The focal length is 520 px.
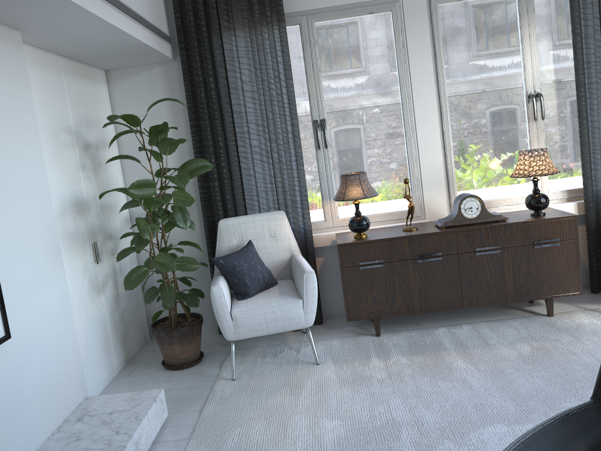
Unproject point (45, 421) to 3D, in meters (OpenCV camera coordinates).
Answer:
(-1.06, 0.90, 2.16)

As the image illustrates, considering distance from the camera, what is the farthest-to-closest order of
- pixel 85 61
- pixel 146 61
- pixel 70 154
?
pixel 146 61
pixel 85 61
pixel 70 154

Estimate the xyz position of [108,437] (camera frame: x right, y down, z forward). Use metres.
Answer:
(-0.78, 0.94, 2.11)

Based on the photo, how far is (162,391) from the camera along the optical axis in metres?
2.48

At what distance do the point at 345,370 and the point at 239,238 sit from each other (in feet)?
3.46

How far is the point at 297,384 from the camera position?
268cm

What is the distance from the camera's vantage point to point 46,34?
245 centimetres

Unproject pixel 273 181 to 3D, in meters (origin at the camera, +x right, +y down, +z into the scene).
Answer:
(-0.18, -0.15, 3.41)

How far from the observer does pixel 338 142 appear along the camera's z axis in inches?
139

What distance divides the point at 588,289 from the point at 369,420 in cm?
214

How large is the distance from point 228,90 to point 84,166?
1012 millimetres

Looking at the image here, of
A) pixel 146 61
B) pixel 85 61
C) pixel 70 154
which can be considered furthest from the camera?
pixel 146 61

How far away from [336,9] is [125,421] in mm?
2692

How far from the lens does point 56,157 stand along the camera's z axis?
2.73 meters

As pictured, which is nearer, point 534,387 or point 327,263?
point 534,387

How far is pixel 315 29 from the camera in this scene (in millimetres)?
3429

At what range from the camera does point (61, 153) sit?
279cm

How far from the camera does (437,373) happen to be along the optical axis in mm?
2591

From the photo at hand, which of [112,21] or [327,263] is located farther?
[327,263]

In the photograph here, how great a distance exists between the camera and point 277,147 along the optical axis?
11.1 ft

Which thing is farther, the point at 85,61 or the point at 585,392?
the point at 85,61

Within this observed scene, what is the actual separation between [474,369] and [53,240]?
2.12m

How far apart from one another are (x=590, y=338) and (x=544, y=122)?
144 cm
